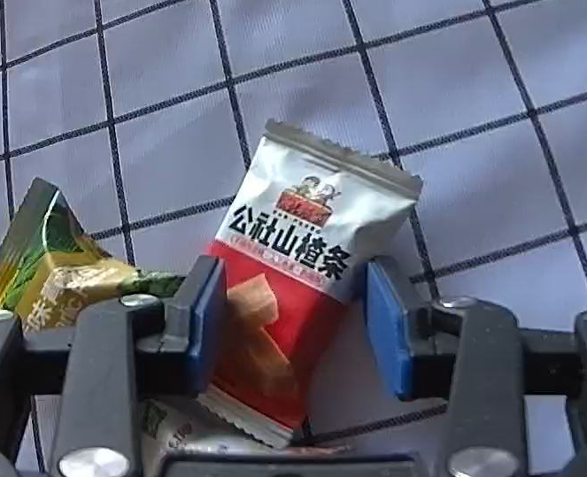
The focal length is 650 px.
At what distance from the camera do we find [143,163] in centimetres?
20.1

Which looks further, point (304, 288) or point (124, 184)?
point (124, 184)

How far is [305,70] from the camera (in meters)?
0.20

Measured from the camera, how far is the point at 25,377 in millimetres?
89

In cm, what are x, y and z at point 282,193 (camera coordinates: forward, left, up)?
(15.4, 0.2, 1.1)

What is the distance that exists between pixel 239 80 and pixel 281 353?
0.09 meters

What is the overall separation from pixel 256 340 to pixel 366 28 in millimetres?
104

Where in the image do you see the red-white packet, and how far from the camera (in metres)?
(296, 276), 0.148 metres

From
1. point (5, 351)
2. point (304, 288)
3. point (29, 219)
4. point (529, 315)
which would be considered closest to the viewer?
point (5, 351)

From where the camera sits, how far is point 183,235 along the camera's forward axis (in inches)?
7.60

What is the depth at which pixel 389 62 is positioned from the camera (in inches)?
7.51

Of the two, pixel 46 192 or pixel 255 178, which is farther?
pixel 46 192

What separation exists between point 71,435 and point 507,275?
0.13 metres

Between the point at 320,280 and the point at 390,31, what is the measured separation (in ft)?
0.29

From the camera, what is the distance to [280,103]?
19.4 centimetres

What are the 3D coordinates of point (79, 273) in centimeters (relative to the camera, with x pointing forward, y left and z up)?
(17.0, 5.7, -1.0)

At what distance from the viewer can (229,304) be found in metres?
0.15

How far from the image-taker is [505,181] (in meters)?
0.18
